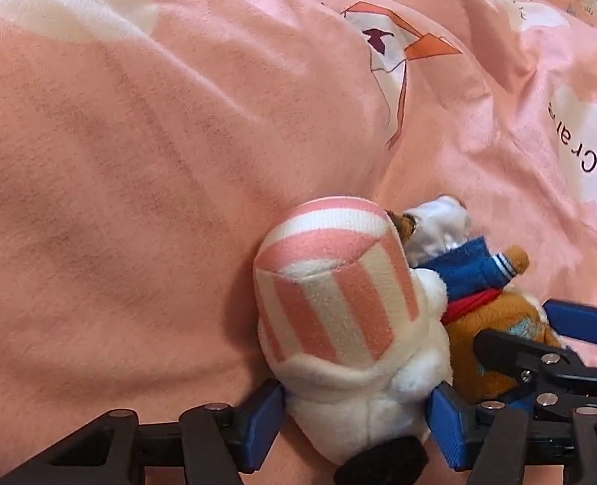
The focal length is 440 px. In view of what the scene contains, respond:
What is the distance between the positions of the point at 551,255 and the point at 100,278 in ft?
0.916

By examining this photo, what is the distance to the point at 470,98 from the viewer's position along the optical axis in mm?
292

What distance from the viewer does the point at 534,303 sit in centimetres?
18.6

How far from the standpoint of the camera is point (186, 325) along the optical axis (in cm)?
14.0

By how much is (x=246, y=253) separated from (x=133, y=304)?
0.157 ft

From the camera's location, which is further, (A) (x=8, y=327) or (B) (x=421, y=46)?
(B) (x=421, y=46)

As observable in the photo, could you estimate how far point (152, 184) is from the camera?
12.4 cm

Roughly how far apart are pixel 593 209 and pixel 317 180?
0.317 metres

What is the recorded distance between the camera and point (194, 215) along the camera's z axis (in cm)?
13.8

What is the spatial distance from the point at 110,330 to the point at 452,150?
234 millimetres

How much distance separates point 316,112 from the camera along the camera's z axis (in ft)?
0.579

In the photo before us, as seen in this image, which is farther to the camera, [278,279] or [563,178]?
[563,178]

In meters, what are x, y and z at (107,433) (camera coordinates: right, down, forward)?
(-0.044, 0.041, 0.086)

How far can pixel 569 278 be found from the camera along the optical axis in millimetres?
273

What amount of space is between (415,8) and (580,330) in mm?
259

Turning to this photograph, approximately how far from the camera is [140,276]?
0.124 meters

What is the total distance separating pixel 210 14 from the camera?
0.153m

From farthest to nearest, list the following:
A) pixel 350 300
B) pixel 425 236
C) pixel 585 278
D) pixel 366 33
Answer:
1. pixel 585 278
2. pixel 366 33
3. pixel 425 236
4. pixel 350 300

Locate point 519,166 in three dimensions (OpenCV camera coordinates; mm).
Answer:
(161, -59, 291)

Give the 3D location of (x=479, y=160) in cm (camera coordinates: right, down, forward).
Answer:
(12.4, -5.9, 28.2)

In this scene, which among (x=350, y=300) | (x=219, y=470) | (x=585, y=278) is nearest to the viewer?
(x=219, y=470)

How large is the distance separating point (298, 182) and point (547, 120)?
0.933ft

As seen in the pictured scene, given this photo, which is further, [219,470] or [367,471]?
[367,471]
